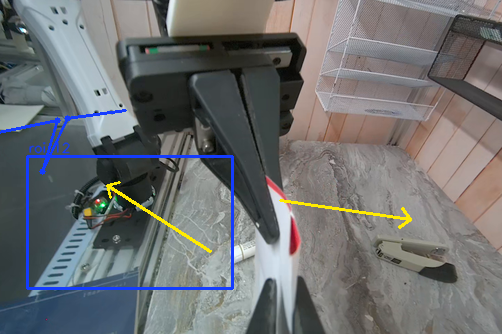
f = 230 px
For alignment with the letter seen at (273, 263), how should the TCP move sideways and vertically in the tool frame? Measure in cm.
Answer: 0.4 cm left; 0.1 cm up
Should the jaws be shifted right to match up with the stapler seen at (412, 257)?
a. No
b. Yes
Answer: b
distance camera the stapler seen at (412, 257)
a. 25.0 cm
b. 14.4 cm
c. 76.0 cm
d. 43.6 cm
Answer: d
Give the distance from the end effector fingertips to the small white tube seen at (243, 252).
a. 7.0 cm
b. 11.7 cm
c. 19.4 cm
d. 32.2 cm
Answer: d
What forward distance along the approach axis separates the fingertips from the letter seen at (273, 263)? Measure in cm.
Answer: 1.1 cm
